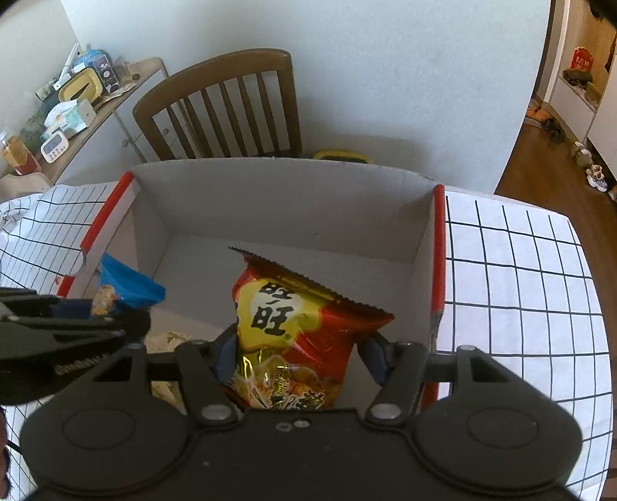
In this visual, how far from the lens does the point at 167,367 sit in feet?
0.265

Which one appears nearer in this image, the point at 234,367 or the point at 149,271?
the point at 234,367

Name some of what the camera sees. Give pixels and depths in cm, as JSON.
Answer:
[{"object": "pale wrapped snack", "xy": [166, 341], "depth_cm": 22.6}, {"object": "blue packet", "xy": [127, 287], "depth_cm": 17.3}]

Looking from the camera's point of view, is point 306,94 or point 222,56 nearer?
point 222,56

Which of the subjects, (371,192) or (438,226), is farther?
(371,192)

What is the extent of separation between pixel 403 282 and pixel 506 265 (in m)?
0.121

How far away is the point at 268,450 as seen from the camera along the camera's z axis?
0.046 meters

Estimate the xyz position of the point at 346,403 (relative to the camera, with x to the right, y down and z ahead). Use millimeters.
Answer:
(35, 111, 206)

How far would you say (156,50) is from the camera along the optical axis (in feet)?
2.317

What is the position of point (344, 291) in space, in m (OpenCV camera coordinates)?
(0.038, 0.026, 0.259)

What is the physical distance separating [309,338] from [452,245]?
21.7cm

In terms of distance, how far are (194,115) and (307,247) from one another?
68.2 centimetres

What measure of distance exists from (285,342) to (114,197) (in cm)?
22.1

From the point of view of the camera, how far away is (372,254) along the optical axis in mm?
263

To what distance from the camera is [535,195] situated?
1.224 m

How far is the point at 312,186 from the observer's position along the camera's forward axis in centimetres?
21.2

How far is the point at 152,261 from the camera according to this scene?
0.291 meters

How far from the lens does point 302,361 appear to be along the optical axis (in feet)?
0.397
